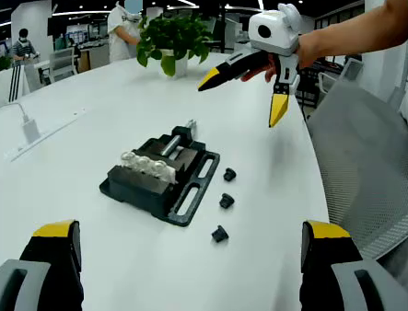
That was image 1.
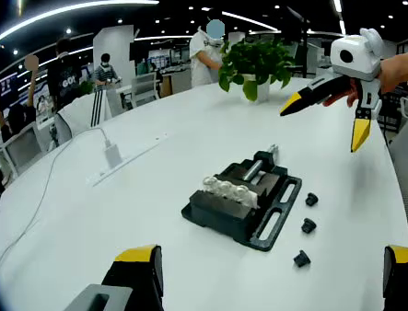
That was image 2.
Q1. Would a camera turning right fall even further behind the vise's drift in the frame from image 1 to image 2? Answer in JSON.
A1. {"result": "no"}

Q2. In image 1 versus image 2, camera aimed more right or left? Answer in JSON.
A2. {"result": "right"}

